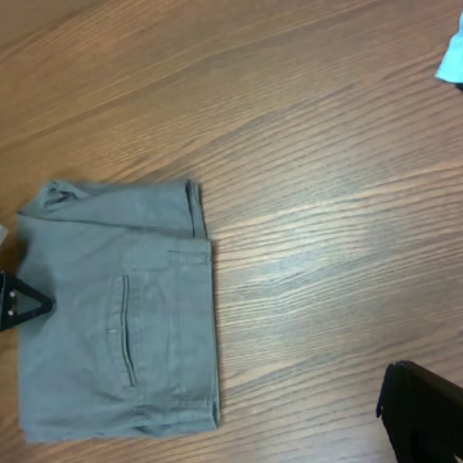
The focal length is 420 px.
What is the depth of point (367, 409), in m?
0.42
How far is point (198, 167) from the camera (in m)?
0.52
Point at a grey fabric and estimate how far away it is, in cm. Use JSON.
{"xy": [120, 365], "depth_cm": 48.5}
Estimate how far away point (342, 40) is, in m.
0.48
